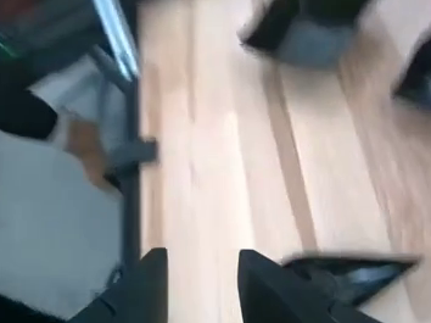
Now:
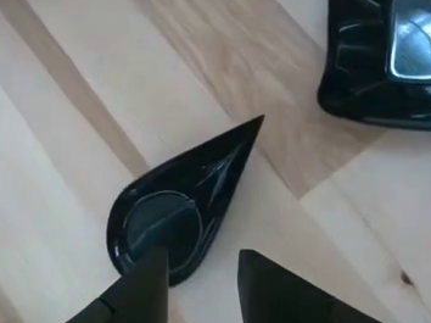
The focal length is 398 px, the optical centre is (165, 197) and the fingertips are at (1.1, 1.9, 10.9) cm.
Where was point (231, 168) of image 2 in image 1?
[381, 279]
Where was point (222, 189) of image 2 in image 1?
[368, 287]
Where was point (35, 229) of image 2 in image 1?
[212, 248]
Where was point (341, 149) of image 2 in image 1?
out of view
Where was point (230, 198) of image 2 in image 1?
[368, 297]
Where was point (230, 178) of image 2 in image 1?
[375, 287]
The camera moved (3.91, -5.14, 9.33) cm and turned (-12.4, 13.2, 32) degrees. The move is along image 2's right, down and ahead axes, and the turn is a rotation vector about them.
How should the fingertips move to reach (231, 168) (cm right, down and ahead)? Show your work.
Same point in image 1: (381, 279)
Lens distortion: small
Corrected for the turn = (381, 279) rotated by (12.4, -13.2, -32) degrees = (266, 100)
Parallax in y = 100 - 168 = -68 px
Pixels from centre = 100 - 197 = -97 px
Depth = (focal length × move down - pixels from centre × move ahead) / parallax = (398 × (-5.14) - (-97) × 9.33) / (-68) = (-2045.72 - (-905.01)) / (-68) = -1140.71 / (-68) = 16.8 cm
Right of the camera = (x - centre x) × depth / focal length = (231 - 165) × 16.8 / 398 = 2.8 cm
Down from the camera = (y - centre y) × depth / focal length = (168 - 197) × 16.8 / 398 = -1.2 cm
From the fingertips = (right, down, depth) - fingertips = (2.8, -1.2, 16.8) - (1.1, 1.9, 10.9) = (1.7, -3.1, 5.9) cm
Is that point where the fingertips would close? no
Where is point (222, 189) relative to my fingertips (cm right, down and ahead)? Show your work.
Same point in image 1: (368, 287)
Lens distortion: small
Corrected for the turn = (368, 287) rotated by (12.4, -13.2, -32) degrees = (260, 113)
Parallax in y = 113 - 189 = -76 px
Pixels from centre = 113 - 197 = -84 px
Depth = (focal length × move down - pixels from centre × move ahead) / parallax = (398 × (-5.14) - (-84) × 9.33) / (-76) = (-2045.72 - (-783.72)) / (-76) = -1262 / (-76) = 16.6 cm
Right of the camera = (x - centre x) × depth / focal length = (222 - 165) × 16.6 / 398 = 2.4 cm
Down from the camera = (y - centre y) × depth / focal length = (189 - 197) × 16.6 / 398 = -0.3 cm
From the fingertips = (right, down, depth) - fingertips = (2.4, -0.3, 16.6) - (1.1, 1.9, 10.9) = (1.3, -2.2, 5.7) cm
Is that point where the fingertips would close? no
